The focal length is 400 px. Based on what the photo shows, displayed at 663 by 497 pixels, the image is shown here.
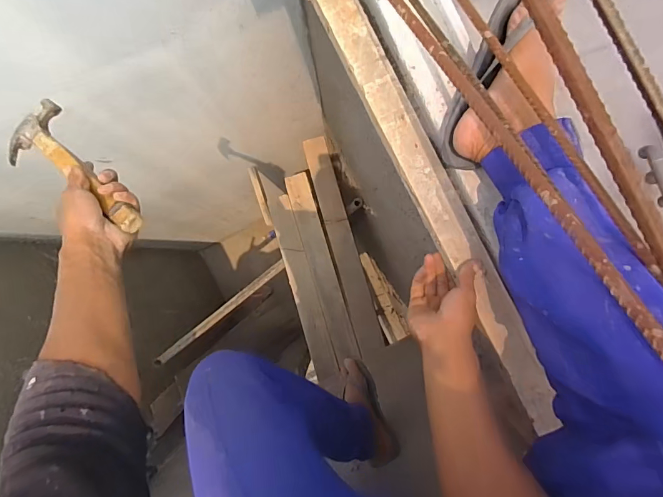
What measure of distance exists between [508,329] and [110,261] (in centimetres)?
52.9

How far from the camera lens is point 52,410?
33.8cm

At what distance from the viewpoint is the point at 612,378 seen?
365mm

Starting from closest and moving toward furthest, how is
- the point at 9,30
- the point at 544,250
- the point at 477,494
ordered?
1. the point at 477,494
2. the point at 544,250
3. the point at 9,30

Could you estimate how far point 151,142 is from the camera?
5.611ft

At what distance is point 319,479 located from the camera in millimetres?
531

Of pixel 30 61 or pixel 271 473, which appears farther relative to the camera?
pixel 30 61

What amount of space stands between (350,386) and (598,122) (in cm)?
85.2

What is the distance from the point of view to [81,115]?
1121 mm

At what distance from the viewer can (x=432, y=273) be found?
0.59m

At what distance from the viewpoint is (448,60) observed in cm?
36.6

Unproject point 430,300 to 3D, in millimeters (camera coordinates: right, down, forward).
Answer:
(142, 73, 569)

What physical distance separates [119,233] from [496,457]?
0.49 metres

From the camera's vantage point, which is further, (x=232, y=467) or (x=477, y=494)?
(x=232, y=467)

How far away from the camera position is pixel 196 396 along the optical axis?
561 millimetres

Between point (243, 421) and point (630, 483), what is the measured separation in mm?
427

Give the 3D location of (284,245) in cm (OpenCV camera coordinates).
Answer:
(-21.2, -1.2, 184.9)

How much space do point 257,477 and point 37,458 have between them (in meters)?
0.28

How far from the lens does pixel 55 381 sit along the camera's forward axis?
0.36 m

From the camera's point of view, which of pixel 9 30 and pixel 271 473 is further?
pixel 9 30

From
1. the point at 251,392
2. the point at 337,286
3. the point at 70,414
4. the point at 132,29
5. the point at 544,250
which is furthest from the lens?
the point at 337,286

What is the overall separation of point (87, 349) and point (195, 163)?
169.4 cm

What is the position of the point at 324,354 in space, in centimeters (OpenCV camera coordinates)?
(-2.9, 47.0, 179.1)
